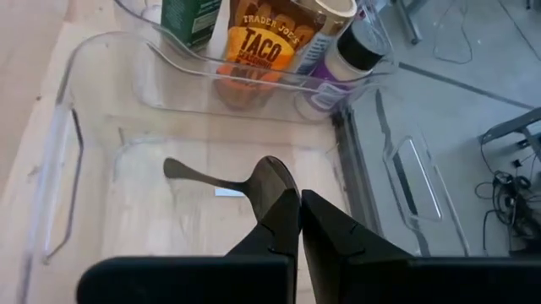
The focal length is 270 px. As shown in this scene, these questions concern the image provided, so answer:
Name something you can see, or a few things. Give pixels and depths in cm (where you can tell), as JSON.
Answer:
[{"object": "dark spoon", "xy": [212, 179], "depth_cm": 25.3}, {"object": "clear bin", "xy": [59, 170]}]

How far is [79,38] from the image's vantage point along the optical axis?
263 millimetres

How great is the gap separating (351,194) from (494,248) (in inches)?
77.72

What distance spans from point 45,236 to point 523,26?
5.14 metres

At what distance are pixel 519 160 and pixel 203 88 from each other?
2940 mm

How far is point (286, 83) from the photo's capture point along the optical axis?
26.8cm

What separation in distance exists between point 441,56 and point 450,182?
4.665 feet

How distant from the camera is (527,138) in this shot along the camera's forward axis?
6.956ft

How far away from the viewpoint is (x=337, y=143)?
0.33m

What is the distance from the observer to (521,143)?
7.774ft

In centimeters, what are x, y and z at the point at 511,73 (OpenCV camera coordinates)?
(271.6, -91.5, 305.2)

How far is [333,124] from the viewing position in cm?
34.2

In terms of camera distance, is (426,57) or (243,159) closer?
(243,159)

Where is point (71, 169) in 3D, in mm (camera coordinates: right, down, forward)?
(-157, 12, 211)

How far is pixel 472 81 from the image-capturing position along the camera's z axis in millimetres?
2587

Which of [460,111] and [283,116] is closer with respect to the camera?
[283,116]

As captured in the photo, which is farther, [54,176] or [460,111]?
[460,111]

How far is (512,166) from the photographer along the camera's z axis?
219.6 cm
